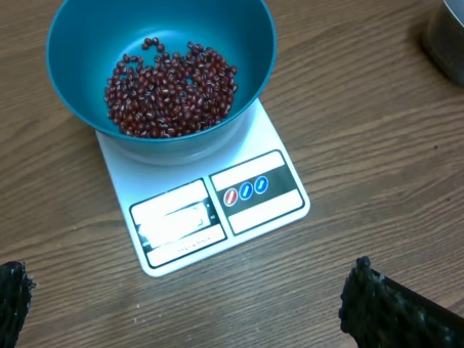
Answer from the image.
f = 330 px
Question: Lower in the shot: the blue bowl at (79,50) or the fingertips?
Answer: the fingertips

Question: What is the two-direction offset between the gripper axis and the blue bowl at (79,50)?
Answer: left 92 mm / up 36 mm

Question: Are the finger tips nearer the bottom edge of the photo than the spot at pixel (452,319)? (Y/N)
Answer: N

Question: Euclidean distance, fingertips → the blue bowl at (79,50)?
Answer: 237 mm

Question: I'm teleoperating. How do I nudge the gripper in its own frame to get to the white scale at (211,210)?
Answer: right 17 mm / down 86 mm / forward 165 mm

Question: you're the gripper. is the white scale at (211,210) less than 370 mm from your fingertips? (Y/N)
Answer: Y

